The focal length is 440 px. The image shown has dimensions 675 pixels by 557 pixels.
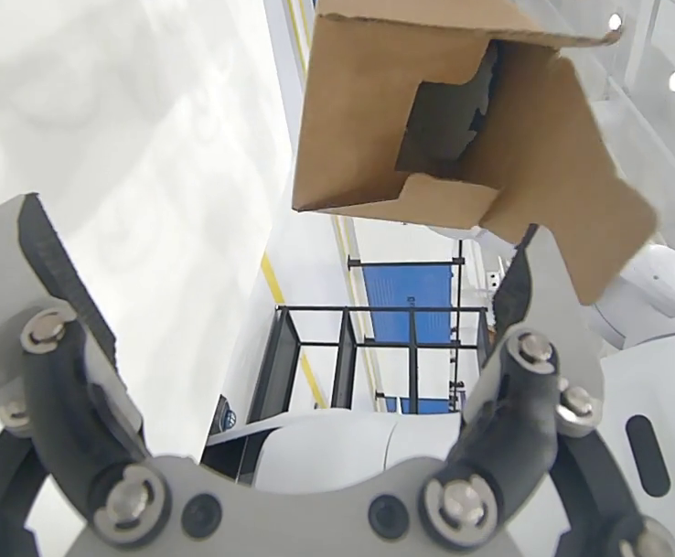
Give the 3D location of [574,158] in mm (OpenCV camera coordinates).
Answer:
(72, -36, 132)

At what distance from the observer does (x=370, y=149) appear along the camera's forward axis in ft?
0.54

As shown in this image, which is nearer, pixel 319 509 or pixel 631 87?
pixel 319 509

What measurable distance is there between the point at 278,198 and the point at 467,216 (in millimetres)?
519

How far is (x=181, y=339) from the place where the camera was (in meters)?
0.39

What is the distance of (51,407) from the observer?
0.07 m

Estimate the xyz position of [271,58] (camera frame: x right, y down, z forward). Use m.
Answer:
(-0.098, -0.329, 0.611)

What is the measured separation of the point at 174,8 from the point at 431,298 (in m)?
3.78

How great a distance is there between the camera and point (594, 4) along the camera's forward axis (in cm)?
500.8

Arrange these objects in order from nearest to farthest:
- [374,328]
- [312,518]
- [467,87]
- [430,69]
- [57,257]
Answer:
1. [312,518]
2. [57,257]
3. [430,69]
4. [467,87]
5. [374,328]

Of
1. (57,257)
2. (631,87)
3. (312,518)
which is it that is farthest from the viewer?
(631,87)

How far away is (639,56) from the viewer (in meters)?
4.57

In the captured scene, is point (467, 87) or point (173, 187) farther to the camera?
point (173, 187)

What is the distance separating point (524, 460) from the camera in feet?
0.23

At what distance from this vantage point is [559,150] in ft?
0.45

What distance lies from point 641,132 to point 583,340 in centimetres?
592.6

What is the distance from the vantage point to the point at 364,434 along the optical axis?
589 mm

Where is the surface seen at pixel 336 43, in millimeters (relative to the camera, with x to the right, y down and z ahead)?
(0, -76, 133)

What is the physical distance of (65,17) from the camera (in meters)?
0.23

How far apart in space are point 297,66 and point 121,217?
2.91 m

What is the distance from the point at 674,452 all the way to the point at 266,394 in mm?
1908
